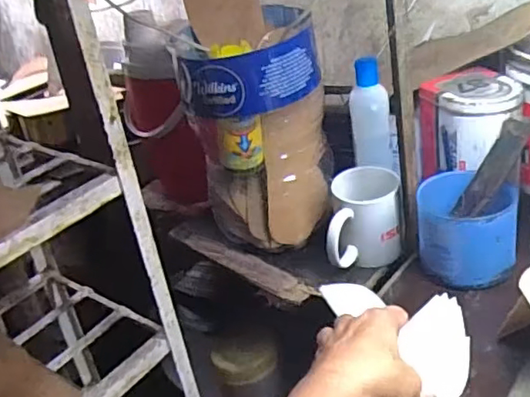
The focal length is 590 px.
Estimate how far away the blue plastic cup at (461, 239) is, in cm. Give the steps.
Edges: (467, 170), (467, 289)
Physical size: about 12.6 cm
Size in the image = 289 - 170 = 119 px
Distance = focal length * physical size / size in the image = 590 * 12.6 / 119 = 62.5 cm
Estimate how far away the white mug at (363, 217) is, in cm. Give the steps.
Edges: (363, 166), (364, 268)
Physical size: about 12.2 cm
Size in the image = sqrt((364 - 363)^2 + (268 - 166)^2) = 102 px
Distance = focal length * physical size / size in the image = 590 * 12.2 / 102 = 70.6 cm
